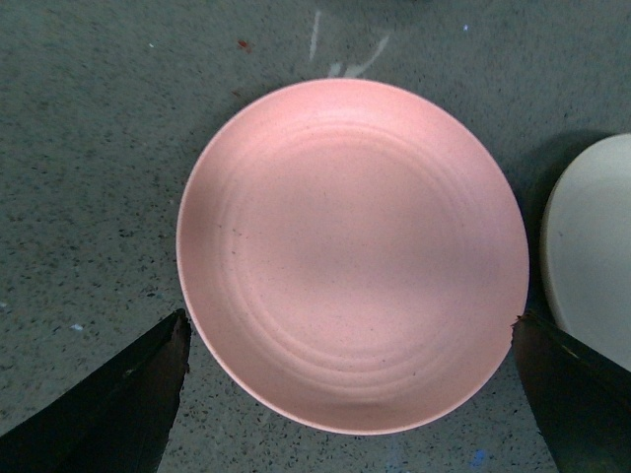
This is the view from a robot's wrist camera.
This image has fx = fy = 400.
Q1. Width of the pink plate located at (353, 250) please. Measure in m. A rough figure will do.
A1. 0.22

